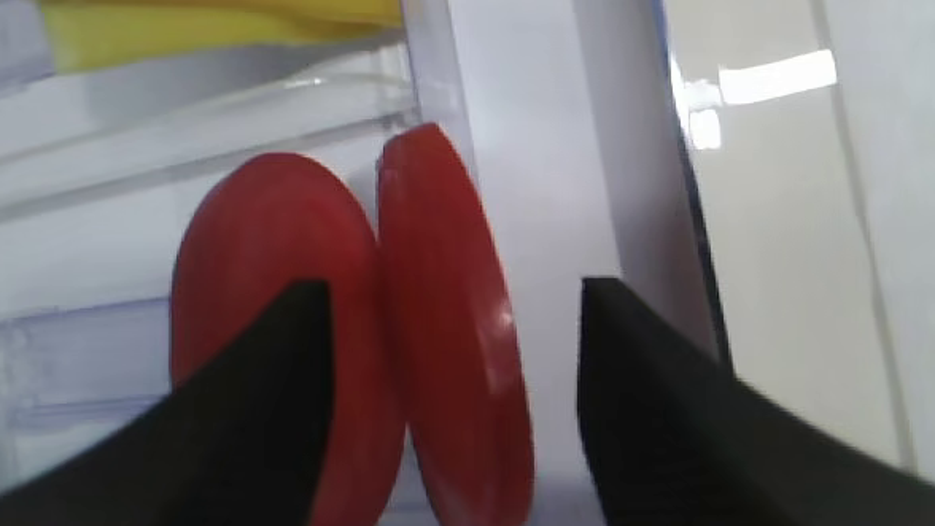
Prompt: What distance lies between the tomato slice seen at x=280, y=223 and the tips of the gripper? Reply in plain English.
Response: 5.4 centimetres from the fingertips.

